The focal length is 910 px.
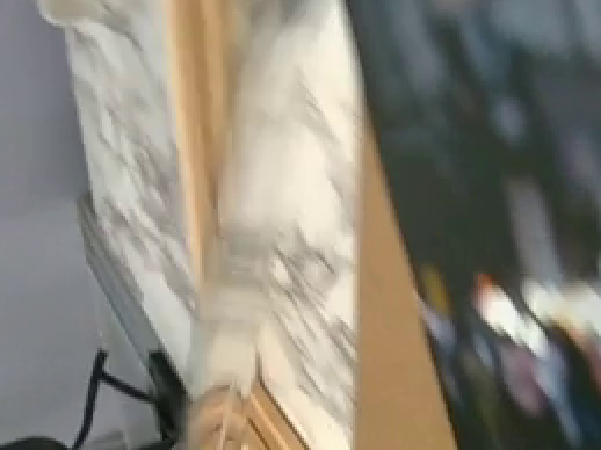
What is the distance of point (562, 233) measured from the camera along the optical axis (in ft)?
0.63

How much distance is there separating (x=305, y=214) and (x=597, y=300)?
0.514 feet

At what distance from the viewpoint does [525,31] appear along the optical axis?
18.9cm

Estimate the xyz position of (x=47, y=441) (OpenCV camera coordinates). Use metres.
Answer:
(-0.159, 0.136, 0.553)

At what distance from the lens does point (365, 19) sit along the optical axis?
25.0 cm

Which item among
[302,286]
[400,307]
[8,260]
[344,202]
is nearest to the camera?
[400,307]

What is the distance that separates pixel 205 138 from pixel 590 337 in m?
0.22

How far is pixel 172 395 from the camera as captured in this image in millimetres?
615

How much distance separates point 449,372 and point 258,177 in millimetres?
140

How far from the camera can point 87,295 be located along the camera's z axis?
83.6 centimetres

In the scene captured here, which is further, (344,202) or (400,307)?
(344,202)

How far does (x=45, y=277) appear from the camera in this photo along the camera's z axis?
0.80m

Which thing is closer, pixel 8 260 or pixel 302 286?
pixel 302 286

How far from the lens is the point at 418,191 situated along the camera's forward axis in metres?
0.24

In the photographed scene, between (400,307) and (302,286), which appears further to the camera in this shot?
(302,286)

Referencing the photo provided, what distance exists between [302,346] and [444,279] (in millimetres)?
137

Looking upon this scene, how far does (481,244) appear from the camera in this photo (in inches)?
8.74

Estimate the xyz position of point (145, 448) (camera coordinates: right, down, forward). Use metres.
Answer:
(-0.104, 0.150, 0.594)

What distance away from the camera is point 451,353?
0.809 ft

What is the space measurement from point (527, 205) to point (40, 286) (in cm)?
66.9

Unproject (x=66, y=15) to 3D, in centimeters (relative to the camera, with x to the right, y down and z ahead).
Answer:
(-13.6, -12.0, 54.0)

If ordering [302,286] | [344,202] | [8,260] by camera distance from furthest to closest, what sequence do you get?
[8,260] → [302,286] → [344,202]

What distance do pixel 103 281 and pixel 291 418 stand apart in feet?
1.30
